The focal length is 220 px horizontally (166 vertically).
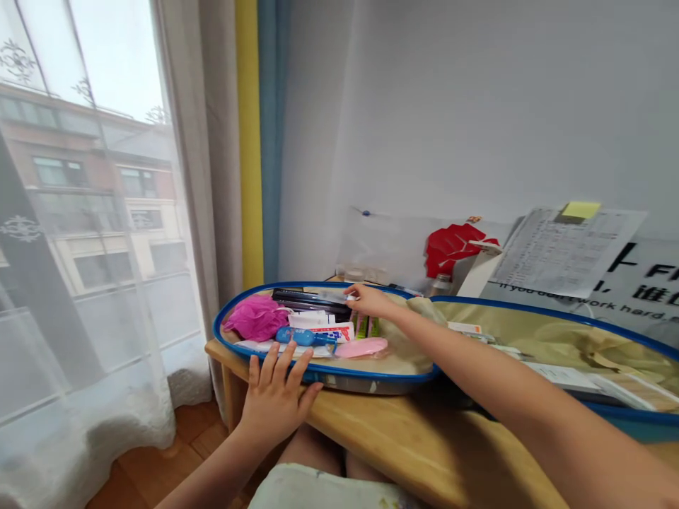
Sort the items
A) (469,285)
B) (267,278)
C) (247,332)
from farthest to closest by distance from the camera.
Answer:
(267,278) → (469,285) → (247,332)

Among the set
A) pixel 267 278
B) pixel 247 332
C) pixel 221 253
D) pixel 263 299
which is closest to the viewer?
pixel 247 332

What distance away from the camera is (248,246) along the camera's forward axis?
2.312ft

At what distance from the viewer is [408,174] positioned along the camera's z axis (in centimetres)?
109.7

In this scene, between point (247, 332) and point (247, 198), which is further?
point (247, 198)

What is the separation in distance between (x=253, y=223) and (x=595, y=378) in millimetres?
877

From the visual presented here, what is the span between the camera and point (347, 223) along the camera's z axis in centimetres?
91.0

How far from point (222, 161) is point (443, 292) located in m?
0.836

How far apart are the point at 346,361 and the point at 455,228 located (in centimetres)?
62.7

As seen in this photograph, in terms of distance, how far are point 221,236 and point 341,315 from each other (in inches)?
17.63

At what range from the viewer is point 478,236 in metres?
0.724

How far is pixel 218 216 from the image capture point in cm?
60.0

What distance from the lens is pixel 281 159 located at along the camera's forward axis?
28.74 inches

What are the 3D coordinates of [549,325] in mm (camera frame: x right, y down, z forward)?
(508, 231, 583)

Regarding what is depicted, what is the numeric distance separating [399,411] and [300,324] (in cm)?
25.1

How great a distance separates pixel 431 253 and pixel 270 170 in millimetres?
643

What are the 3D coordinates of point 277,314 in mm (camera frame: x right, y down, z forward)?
(-127, 161, 437)

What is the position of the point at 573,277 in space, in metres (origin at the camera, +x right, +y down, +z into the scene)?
(0.633, 0.086, 0.663)

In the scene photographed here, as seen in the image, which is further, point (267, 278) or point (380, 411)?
point (267, 278)

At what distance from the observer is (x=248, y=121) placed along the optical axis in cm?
55.9

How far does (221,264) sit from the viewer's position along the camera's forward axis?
666 mm

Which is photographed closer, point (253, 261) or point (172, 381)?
point (253, 261)

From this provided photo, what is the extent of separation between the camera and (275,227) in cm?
79.6
